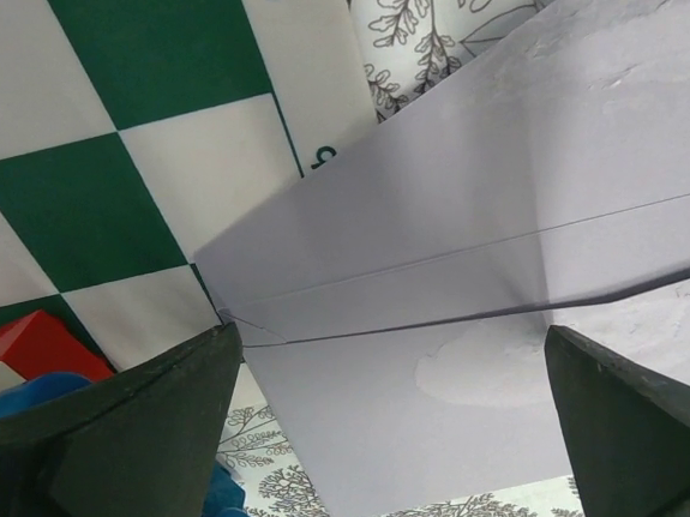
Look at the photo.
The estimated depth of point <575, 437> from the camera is 11.9cm.
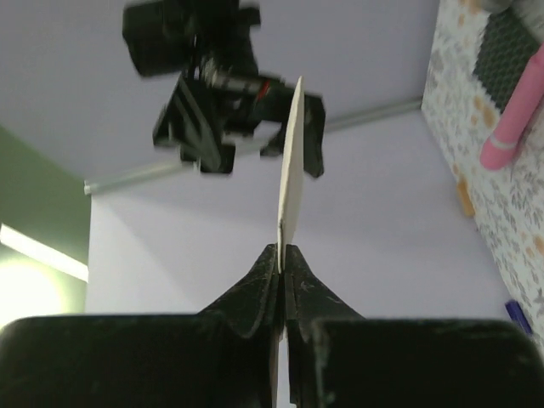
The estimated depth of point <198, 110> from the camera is 27.9cm.
